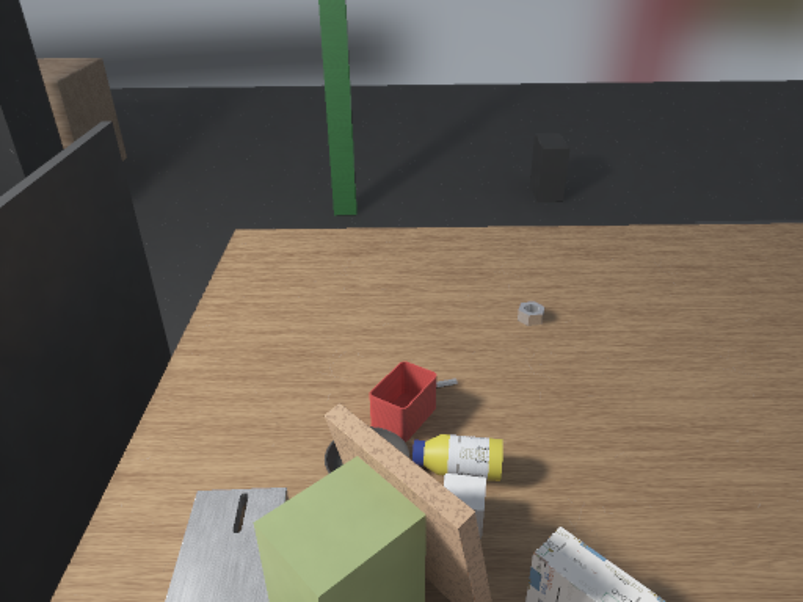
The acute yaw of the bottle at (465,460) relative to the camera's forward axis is 82°.
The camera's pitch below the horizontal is 32°.
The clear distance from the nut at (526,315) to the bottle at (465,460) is 0.299 meters.
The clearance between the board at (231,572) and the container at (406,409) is 0.146 meters.
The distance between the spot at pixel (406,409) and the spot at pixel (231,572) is 0.267 meters.
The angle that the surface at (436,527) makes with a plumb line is 13°.
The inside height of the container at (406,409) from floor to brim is 0.054 meters.
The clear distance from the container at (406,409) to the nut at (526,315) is 0.244 meters.
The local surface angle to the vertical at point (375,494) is 90°.
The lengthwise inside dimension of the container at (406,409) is 0.080 meters.
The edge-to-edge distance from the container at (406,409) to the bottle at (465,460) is 0.030 meters.
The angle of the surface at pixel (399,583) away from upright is 0°.
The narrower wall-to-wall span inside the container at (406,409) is 0.053 meters.
